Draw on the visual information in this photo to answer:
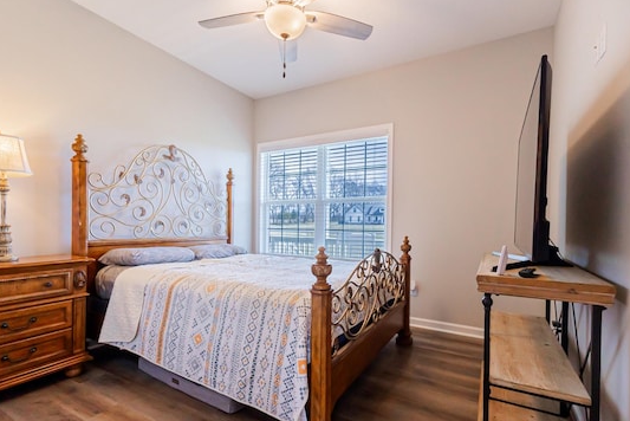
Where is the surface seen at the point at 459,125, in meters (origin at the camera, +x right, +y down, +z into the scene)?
(1.40, -0.83, 3.33)

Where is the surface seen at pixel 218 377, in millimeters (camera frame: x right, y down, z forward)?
(-540, 926, 1752)

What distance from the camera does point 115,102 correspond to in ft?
9.64

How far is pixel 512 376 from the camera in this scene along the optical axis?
1.21m

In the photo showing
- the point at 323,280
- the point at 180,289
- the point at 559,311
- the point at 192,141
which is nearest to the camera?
the point at 323,280

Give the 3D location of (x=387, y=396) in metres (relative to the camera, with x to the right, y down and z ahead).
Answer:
(0.45, 1.18, 2.07)

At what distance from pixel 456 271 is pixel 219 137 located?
3.10 m

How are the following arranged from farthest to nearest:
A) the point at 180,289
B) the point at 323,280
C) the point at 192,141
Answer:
the point at 192,141, the point at 180,289, the point at 323,280

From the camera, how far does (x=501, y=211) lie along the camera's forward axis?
3126 mm

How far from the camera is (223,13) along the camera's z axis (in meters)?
2.75

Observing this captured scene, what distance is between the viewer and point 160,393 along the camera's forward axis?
6.63 feet

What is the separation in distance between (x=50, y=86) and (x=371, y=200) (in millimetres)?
3167

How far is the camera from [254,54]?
3.42 metres

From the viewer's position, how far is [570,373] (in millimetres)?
1260

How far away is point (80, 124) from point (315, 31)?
7.21ft

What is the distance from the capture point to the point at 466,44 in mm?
3257

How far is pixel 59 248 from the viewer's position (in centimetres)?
254

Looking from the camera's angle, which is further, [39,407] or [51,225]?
[51,225]

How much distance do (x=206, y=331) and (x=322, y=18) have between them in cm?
213

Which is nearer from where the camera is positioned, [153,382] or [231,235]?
[153,382]

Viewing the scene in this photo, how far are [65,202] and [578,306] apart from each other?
3582mm

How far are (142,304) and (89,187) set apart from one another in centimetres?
126

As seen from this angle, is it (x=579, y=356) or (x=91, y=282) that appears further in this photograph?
(x=91, y=282)
